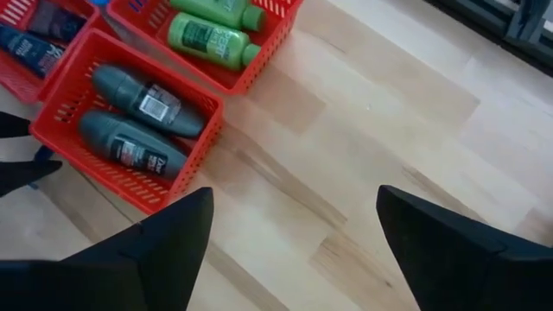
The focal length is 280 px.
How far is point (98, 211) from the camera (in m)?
0.295
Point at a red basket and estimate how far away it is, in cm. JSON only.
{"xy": [144, 189], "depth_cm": 25.5}
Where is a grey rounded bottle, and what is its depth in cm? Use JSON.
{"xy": [122, 141], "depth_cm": 25.3}
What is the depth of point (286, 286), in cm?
26.3
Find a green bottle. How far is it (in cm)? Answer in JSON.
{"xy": [218, 43], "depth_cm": 26.8}
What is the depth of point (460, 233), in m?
0.067
